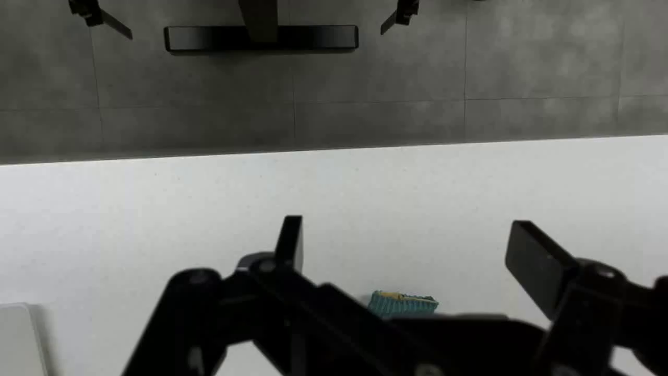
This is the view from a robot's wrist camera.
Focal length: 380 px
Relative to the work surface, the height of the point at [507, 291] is 0 mm.
